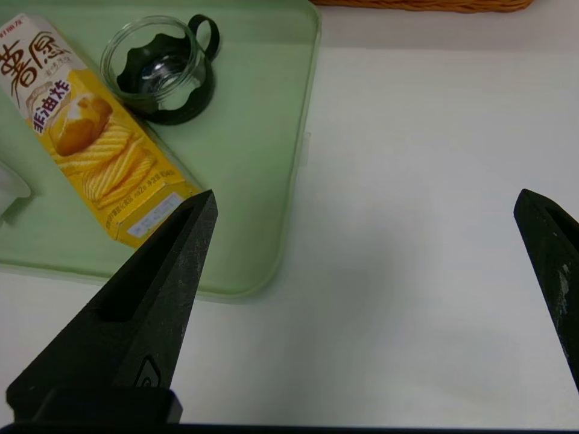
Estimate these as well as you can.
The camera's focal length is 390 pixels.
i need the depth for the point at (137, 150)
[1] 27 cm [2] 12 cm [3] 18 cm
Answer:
1
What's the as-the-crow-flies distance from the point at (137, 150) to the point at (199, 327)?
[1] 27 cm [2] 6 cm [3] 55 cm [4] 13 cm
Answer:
4
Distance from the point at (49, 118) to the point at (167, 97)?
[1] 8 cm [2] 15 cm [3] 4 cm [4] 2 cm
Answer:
1
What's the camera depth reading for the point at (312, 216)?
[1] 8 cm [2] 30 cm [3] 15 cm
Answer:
2
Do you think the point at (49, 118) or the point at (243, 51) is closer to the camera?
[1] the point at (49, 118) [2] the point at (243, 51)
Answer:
1
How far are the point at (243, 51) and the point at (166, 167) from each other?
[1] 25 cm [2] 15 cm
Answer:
2
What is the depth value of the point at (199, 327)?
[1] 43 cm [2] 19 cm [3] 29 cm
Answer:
3
